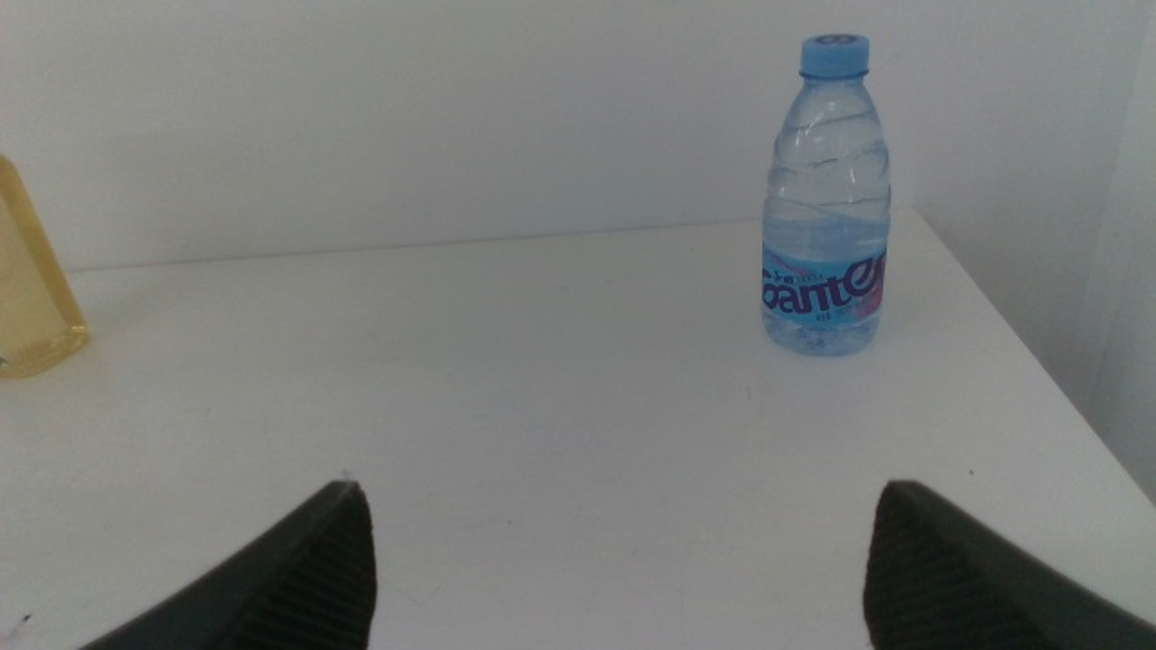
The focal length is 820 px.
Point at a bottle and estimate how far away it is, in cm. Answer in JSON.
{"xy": [828, 181], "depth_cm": 40.4}
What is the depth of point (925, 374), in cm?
43.5
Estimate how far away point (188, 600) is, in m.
0.082
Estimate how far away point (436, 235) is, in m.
0.646
